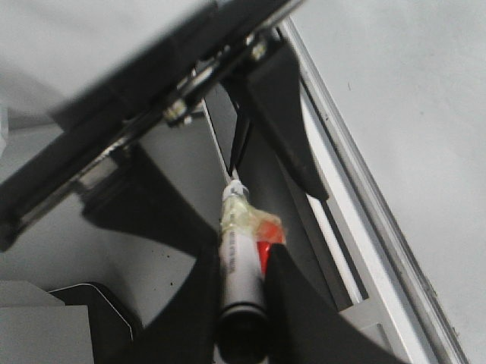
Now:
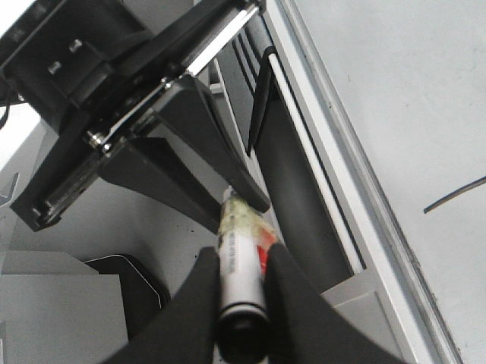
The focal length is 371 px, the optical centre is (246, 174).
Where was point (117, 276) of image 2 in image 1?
[85, 307]
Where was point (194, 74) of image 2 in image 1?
moved
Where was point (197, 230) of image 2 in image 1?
[174, 255]
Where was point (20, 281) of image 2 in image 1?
out of view
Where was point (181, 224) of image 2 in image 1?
[156, 249]
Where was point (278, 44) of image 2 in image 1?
hidden
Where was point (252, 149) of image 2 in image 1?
[234, 169]
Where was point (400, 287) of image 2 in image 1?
[409, 318]
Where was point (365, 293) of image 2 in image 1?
[366, 325]
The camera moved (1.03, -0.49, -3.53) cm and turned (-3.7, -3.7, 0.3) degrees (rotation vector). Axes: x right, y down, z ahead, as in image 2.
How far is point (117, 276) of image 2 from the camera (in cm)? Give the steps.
In image 1: (85, 307)
Lens distortion: small
Without the rotation = (85, 307) rotated by (3.7, 3.7, -0.3) degrees = (116, 278)
Shift in y = 278 - 276 = 2 px, too small to triangulate
Estimated depth: about 85.7 cm
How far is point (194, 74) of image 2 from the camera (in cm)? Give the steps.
In image 1: it moved, so can't triangulate
Estimated depth: about 17.3 cm
